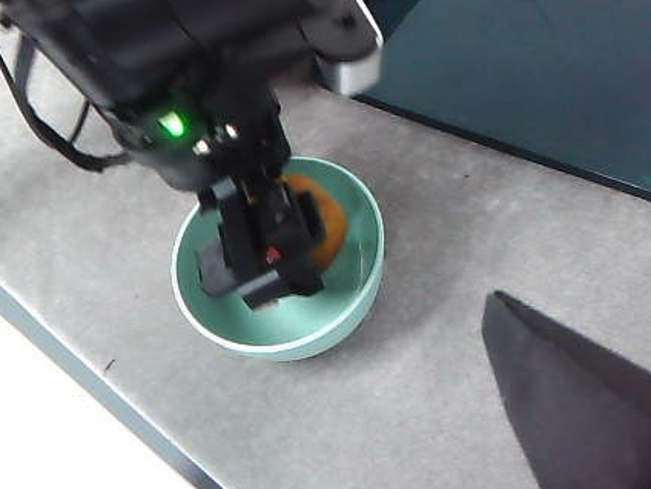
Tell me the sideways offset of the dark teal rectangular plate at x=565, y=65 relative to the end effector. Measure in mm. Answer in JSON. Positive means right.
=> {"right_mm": 214}
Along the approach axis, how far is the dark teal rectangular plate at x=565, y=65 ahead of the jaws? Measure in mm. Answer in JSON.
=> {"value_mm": 327}
